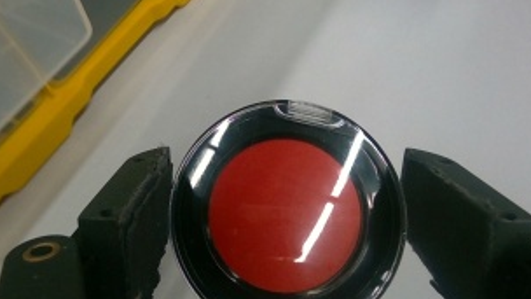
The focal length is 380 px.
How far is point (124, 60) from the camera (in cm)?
29.8
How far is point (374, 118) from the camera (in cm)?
26.1
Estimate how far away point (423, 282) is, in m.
0.208
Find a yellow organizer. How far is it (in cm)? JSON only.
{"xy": [25, 146], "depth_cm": 23.7}
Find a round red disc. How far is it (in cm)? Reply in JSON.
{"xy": [285, 207], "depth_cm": 8.4}
